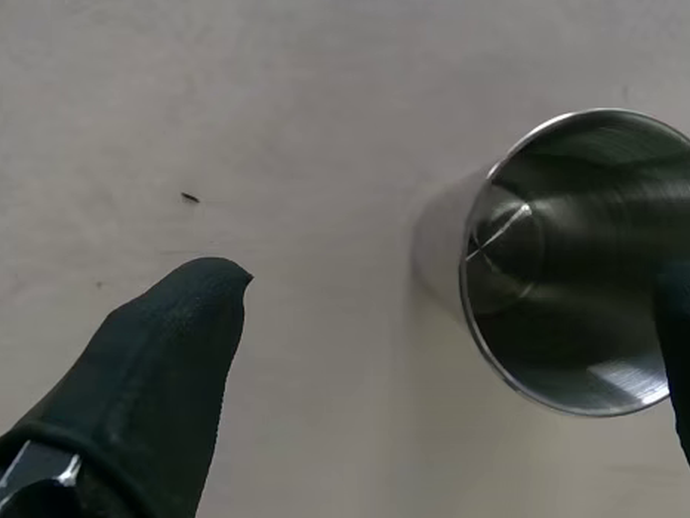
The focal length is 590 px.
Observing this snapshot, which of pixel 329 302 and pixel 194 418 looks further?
pixel 329 302

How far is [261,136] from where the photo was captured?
18.1 centimetres

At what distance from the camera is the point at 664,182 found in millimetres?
141

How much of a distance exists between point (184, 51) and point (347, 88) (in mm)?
49

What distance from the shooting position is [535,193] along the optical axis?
18.4 cm

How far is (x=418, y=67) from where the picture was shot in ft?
0.610

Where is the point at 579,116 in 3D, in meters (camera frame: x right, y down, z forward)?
(0.053, -0.032, 0.128)

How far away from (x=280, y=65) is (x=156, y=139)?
0.142 ft

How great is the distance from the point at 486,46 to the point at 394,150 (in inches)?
1.84

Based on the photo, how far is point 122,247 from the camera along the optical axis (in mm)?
178

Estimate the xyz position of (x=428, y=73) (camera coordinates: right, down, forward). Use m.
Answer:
(0.027, -0.060, 0.187)

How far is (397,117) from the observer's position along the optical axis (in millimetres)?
186

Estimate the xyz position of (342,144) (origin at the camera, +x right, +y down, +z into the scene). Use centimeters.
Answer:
(0.0, -3.6, 18.5)

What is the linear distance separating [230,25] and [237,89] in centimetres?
1.9

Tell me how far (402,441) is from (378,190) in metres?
0.082

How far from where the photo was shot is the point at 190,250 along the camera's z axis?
181 millimetres

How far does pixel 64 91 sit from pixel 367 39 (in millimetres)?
91

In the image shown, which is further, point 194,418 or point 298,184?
point 298,184

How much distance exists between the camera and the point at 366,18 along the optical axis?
0.182 m

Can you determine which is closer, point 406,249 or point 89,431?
point 89,431

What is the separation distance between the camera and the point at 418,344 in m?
0.191
